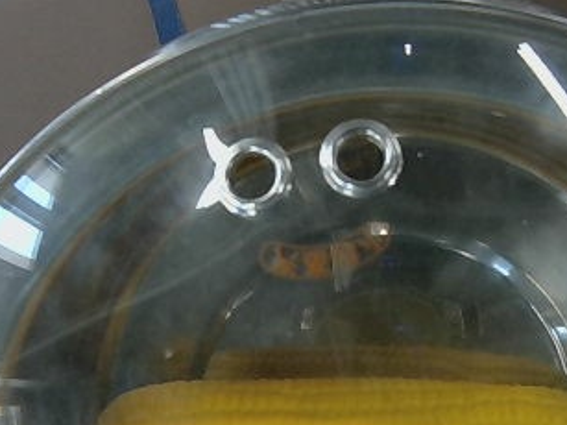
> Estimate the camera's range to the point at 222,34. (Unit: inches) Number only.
7.4
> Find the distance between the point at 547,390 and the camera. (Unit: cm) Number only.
21.4
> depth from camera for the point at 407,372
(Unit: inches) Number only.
8.6
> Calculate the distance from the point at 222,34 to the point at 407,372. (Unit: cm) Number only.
9.7
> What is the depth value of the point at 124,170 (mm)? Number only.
200
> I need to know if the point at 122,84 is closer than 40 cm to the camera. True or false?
true
